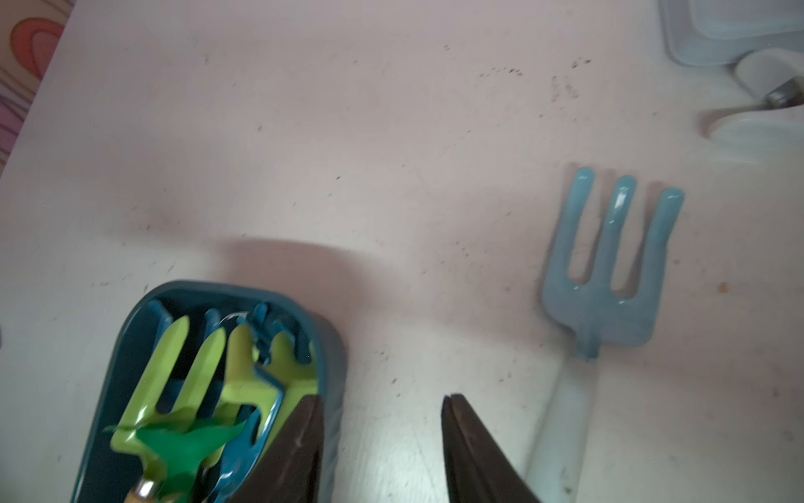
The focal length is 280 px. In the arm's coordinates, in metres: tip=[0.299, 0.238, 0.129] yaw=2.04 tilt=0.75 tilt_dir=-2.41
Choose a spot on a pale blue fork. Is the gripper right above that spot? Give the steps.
Pale blue fork: at (608, 278)
Going straight down, the gripper lands at: (429, 368)
Error right in the picture: about 0.122 m
Error up in the picture: about 0.057 m
Picture right, in the arm's axes = (cos(yaw), sin(yaw)) = (cos(2.04), sin(2.04)) = (-0.452, 0.892)
Picture up, in the arm's axes = (-sin(yaw), cos(yaw)) = (-0.892, -0.452)
Move = error right * picture right + error up * picture up = 0.122 * (-0.452, 0.892) + 0.057 * (-0.892, -0.452) = (-0.106, 0.083) m
Goal = tip + move = (0.299, 0.238) + (-0.106, 0.083) = (0.193, 0.321) m
Distance to move = sqrt((-0.106)^2 + 0.083^2) = 0.135 m
Lined up (within 0.02 m)? 0.135 >= 0.02, so no
